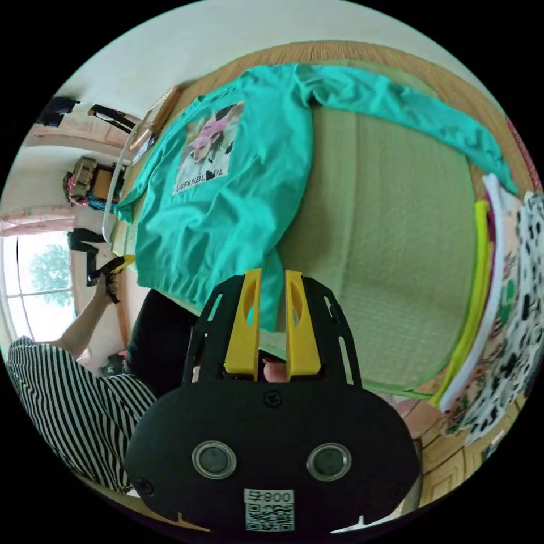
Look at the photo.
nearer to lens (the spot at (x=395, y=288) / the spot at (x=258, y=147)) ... spot at (x=395, y=288)
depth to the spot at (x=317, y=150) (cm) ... 21.1
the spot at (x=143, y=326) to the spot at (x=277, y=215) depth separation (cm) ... 17.4
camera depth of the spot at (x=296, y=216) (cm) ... 23.3
